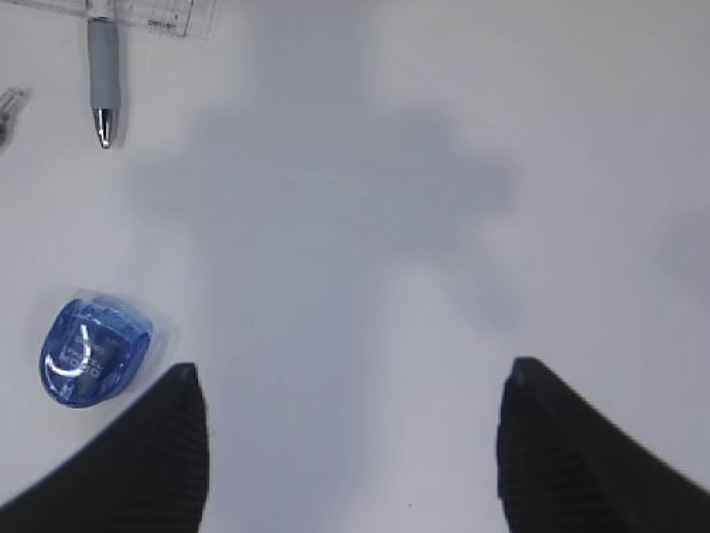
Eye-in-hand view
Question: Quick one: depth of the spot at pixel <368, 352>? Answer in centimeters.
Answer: Roughly 29.7cm.

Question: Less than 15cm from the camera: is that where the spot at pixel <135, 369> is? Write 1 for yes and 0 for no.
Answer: 0

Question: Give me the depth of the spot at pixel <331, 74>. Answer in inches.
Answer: Roughly 11.9in.

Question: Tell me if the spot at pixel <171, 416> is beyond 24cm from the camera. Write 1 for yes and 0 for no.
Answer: 0

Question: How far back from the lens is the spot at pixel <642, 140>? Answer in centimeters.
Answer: Roughly 29.6cm.

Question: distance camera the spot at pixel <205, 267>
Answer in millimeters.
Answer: Roughly 301mm.

